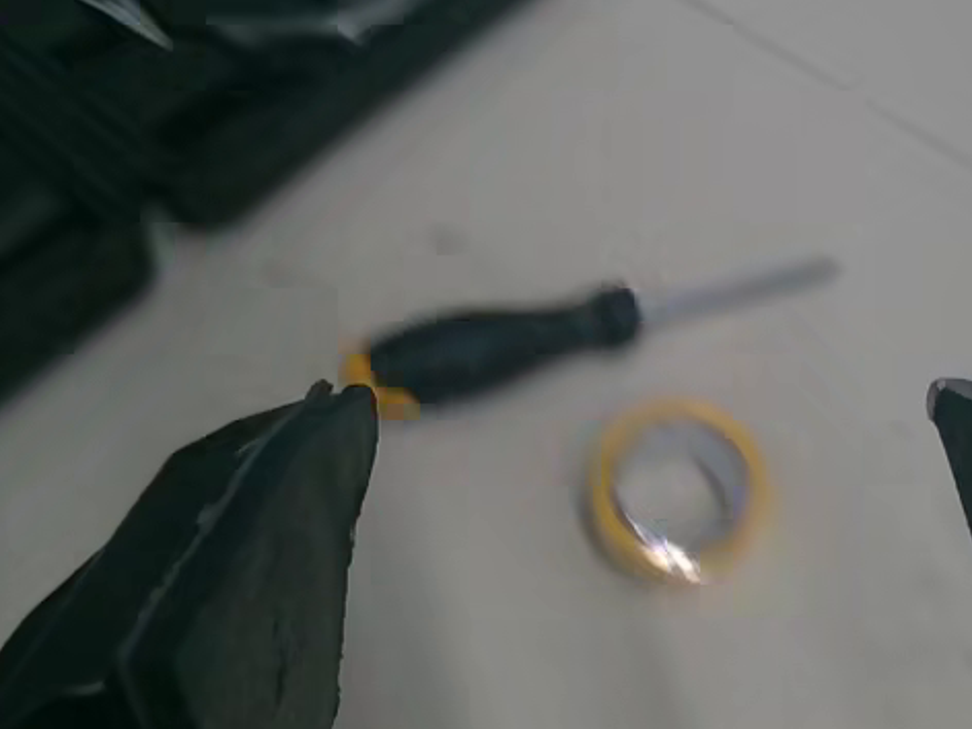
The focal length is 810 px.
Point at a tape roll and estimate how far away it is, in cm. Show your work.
Location: (717, 443)
Endpoints: (677, 400), (677, 581)
Span in pixels = 581 - 400 = 181 px
True span ≈ 5.0 cm
Depth = focal length * true span / span in pixels = 810 * 5.0 / 181 = 22.4 cm
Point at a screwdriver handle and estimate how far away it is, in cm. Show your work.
Location: (452, 357)
Endpoints: (374, 379), (638, 304)
Span in pixels = sqrt((638 - 374)^2 + (379 - 304)^2) = 274 px
True span ≈ 7.5 cm
Depth = focal length * true span / span in pixels = 810 * 7.5 / 274 = 22.2 cm
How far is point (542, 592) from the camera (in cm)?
20.5
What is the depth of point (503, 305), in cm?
24.5
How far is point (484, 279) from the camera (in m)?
0.249
